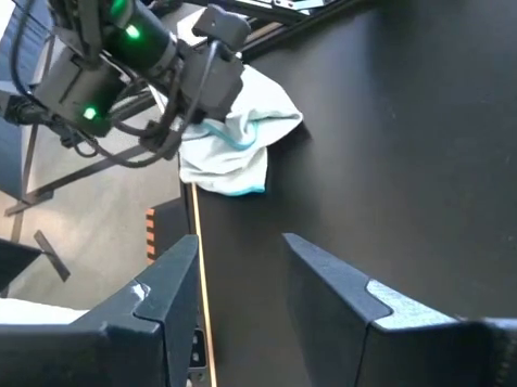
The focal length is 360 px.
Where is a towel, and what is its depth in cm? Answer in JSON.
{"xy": [224, 145], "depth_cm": 49.2}
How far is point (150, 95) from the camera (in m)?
0.627
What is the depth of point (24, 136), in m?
2.491
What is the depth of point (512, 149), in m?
0.348
